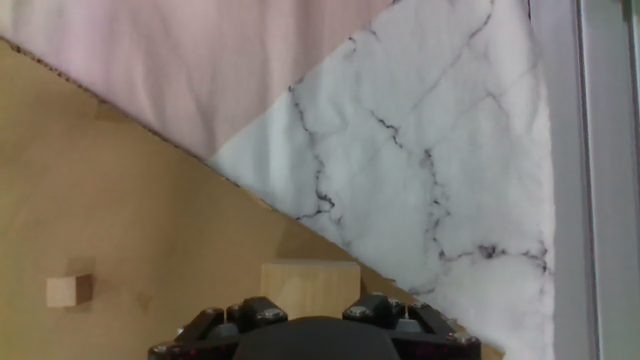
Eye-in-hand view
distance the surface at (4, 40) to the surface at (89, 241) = 17 cm.
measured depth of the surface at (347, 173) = 34 cm.
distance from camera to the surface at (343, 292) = 27 cm.
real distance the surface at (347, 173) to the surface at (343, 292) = 10 cm.
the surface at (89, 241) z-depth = 33 cm.
